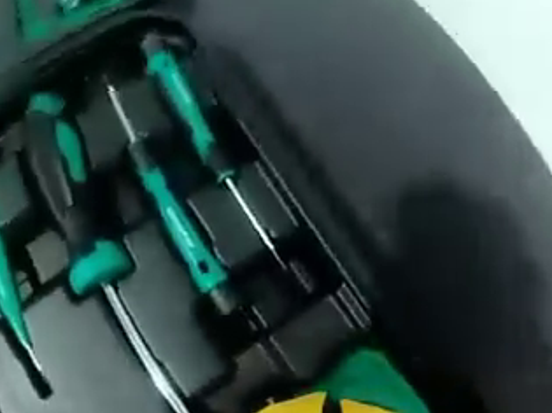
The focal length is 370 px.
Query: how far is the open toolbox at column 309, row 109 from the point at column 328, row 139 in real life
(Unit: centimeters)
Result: 2 centimeters
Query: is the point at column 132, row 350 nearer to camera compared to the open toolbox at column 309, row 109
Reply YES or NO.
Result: YES
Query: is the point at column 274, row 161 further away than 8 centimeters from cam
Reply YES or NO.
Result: YES
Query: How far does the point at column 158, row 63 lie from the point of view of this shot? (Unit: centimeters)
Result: 17 centimeters
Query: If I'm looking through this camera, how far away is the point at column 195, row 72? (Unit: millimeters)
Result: 169 millimeters
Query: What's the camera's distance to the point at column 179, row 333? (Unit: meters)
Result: 0.13 meters
